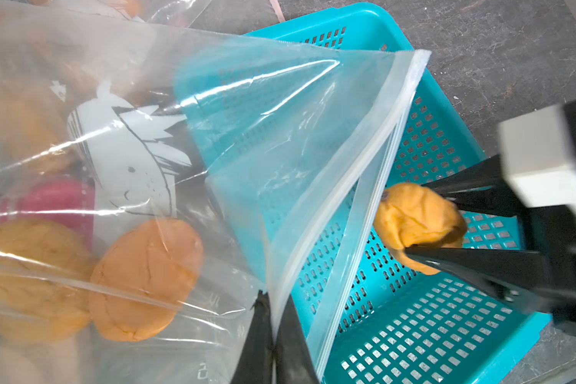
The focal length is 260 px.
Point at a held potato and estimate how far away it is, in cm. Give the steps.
Pixel: (418, 221)
Edge pixels: (397, 260), (438, 194)
Size in pixels = sqrt((438 - 397)^2 + (260 - 194)^2) = 78 px
Real size ≈ 5.7 cm
Depth = focal length * real size / size in pixels = 260 * 5.7 / 78 = 19.0 cm
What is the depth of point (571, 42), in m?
0.525
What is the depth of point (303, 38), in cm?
27.8
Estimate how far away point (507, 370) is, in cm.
20.7
